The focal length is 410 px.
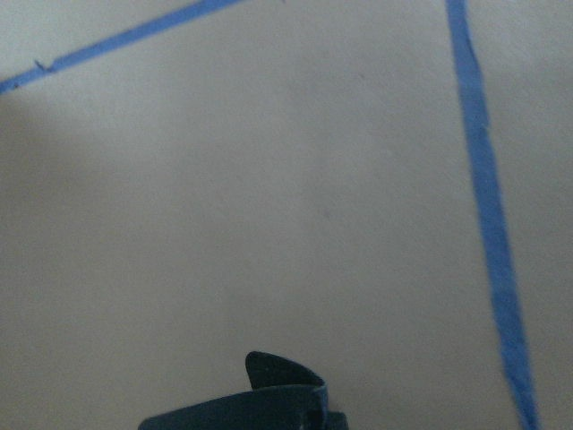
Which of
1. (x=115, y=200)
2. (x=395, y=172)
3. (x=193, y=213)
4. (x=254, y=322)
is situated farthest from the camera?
(x=115, y=200)

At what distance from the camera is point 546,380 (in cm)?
15.7

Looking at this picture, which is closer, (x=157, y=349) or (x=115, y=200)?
(x=157, y=349)

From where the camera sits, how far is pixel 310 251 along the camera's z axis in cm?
20.2

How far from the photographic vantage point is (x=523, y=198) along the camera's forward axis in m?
0.166

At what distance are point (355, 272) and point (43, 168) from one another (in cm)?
23.1

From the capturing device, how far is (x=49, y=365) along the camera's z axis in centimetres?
27.0

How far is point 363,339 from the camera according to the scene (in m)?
0.187

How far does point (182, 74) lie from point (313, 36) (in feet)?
0.272

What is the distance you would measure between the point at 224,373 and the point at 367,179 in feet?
0.405

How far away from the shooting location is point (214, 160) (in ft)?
0.755

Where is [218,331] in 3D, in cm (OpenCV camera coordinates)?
(-3.6, 6.3, 22.0)

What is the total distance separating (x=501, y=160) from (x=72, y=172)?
0.836 feet

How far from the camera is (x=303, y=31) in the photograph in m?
0.214

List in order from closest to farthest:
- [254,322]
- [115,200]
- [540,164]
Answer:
[540,164] → [254,322] → [115,200]

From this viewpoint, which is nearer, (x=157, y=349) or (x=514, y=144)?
(x=514, y=144)

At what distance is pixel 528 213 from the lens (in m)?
0.165

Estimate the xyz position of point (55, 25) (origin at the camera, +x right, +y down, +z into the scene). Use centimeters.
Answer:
(-16.7, -13.5, 29.7)

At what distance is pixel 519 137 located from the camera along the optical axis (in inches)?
6.64

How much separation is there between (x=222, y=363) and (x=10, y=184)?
21.3cm

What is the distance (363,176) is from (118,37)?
0.190 metres

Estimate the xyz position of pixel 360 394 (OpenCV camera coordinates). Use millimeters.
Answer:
(33, 81, 185)

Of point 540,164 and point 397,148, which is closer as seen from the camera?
point 540,164
